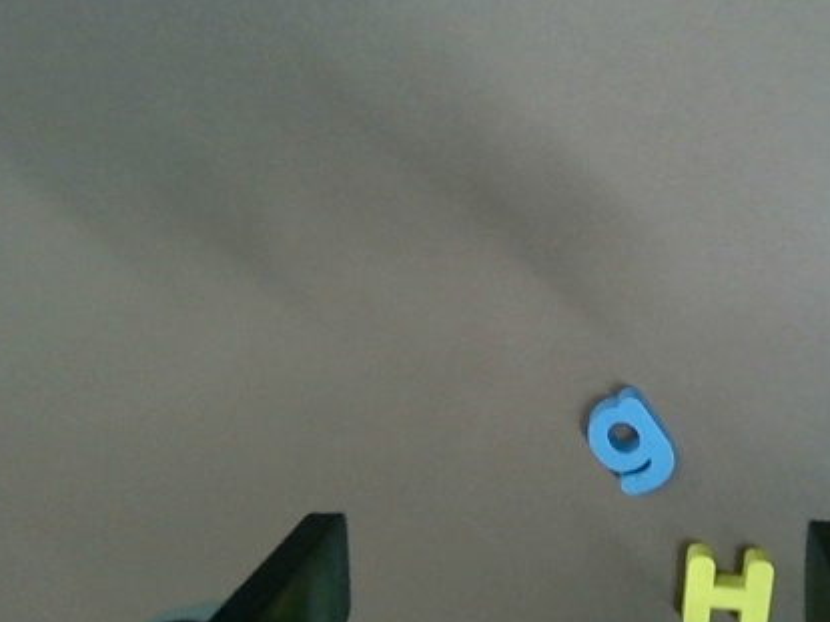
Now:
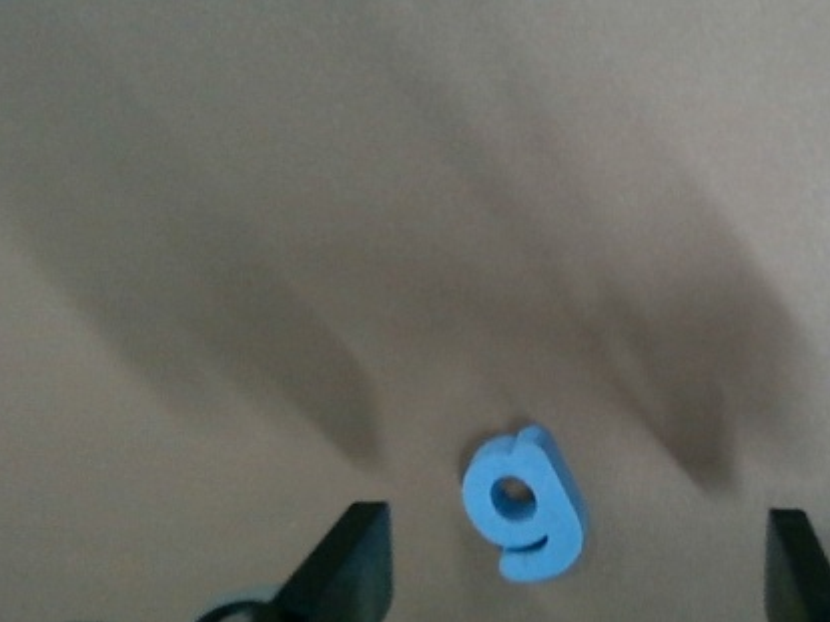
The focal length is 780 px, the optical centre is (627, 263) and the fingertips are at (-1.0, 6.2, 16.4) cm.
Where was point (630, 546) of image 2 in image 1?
[707, 457]
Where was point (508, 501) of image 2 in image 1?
[620, 440]
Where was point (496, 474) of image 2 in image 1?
[609, 423]
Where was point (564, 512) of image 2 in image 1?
[660, 441]
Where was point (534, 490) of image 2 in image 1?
[637, 429]
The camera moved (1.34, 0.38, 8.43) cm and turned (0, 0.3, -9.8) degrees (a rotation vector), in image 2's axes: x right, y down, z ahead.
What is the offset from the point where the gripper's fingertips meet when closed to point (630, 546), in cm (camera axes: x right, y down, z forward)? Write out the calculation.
Same point in image 1: (707, 457)
Lens distortion: small
With the camera's turn undone = (707, 457) rotated by (0, -0.3, 9.8) degrees = (669, 467)
Shift in y = 467 - 546 = -79 px
Pixels from centre = 467 - 263 = 204 px
Depth = (focal length * move down - pixels from centre * move ahead) / shift = (780 * 0.38 - 204 * 8.43) / (-79) = (296.4 - 1719.72) / (-79) = -1423.32 / (-79) = 18.0 cm
Right of the camera = (x - centre x) * depth / focal length = (630 - 627) * 18.0 / 780 = 0.1 cm
Down from the camera = (y - centre y) * depth / focal length = (546 - 263) * 18.0 / 780 = 6.5 cm
From the fingertips = (right, down, depth) - fingertips = (0.1, 6.5, 18.0) - (-1.0, 6.2, 16.4) = (1.1, 0.3, 1.6) cm
Between the fingers? no
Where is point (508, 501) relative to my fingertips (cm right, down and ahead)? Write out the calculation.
Same point in image 1: (620, 440)
Lens distortion: small
With the camera's turn undone = (620, 440) rotated by (0, -0.3, 9.8) degrees = (586, 436)
Shift in x = 586 - 508 = 78 px
Pixels from centre = 586 - 627 = -41 px
Depth = (focal length * move right - pixels from centre * move ahead) / shift = (780 * 1.34 - (-41) * 8.43) / 78 = (1045.2 - (-345.63)) / 78 = 1390.83 / 78 = 17.8 cm
Right of the camera = (x - centre x) * depth / focal length = (508 - 627) * 17.8 / 780 = -2.7 cm
Down from the camera = (y - centre y) * depth / focal length = (501 - 263) * 17.8 / 780 = 5.4 cm
From the fingertips = (right, down, depth) - fingertips = (-2.7, 5.4, 17.8) - (-1.0, 6.2, 16.4) = (-1.7, -0.8, 1.4) cm
Between the fingers? no
